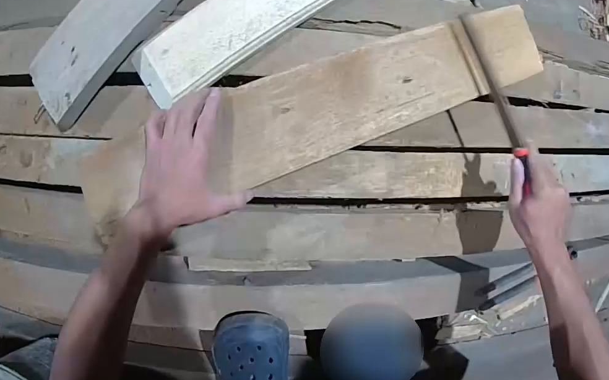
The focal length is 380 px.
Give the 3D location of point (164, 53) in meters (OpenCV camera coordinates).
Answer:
(-0.194, -0.170, 0.458)

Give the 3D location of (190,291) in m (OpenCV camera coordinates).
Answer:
(-0.169, 0.147, 0.524)

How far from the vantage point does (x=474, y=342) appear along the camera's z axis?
2.251ft

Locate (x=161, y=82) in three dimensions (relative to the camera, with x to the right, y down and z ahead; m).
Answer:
(-0.194, -0.132, 0.464)

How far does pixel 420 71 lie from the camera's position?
45.1 cm

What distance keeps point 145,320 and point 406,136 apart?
492 millimetres

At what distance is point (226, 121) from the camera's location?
43.8 centimetres

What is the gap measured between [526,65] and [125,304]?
0.599m

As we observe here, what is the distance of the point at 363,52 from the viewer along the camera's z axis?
1.455ft

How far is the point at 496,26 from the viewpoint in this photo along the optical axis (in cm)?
45.5

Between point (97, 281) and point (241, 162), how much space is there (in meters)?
0.213

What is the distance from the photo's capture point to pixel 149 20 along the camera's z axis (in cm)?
43.6

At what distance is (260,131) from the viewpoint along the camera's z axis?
0.441m

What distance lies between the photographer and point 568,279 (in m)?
0.380

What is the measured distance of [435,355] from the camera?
26.15 inches
